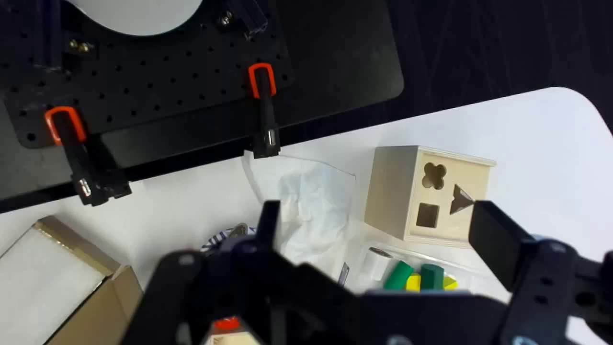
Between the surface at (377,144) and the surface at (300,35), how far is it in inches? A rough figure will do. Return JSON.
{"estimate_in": 9}
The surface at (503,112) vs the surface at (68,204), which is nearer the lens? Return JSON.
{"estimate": "surface at (68,204)"}
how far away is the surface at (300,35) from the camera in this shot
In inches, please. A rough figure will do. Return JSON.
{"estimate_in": 23}
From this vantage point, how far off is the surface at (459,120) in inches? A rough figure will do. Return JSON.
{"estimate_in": 27}
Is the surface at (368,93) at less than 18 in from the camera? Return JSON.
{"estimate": false}
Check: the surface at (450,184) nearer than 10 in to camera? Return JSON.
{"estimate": false}
